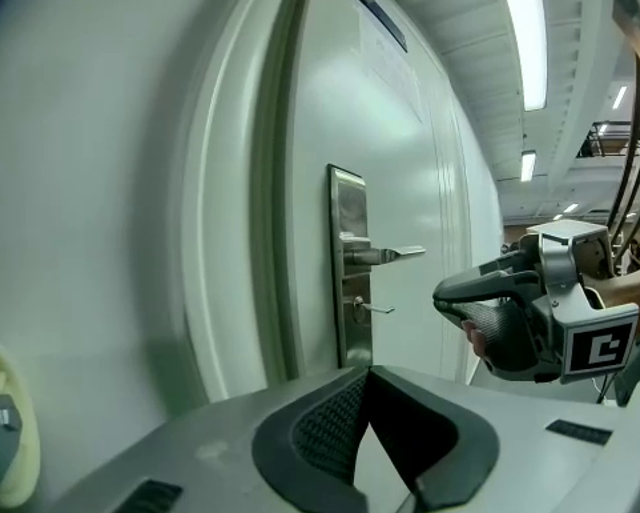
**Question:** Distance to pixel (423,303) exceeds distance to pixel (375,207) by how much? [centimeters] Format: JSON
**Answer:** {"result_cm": 12.5}

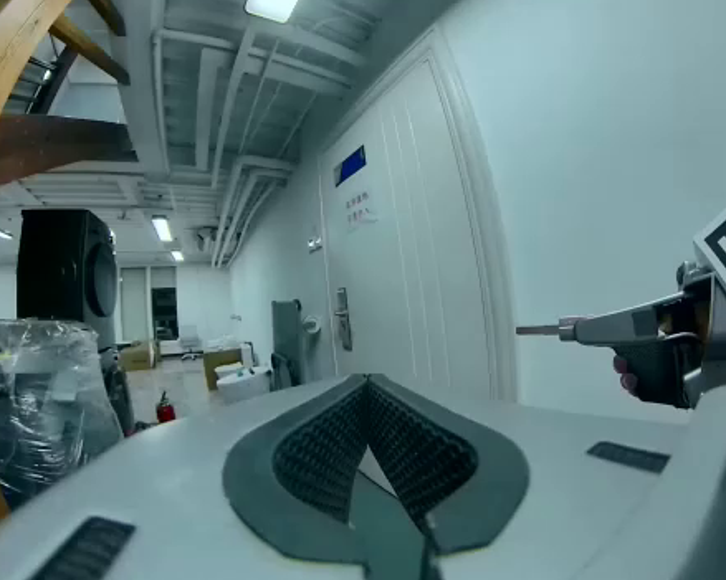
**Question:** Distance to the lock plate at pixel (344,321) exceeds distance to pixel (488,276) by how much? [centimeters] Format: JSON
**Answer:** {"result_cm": 67.5}

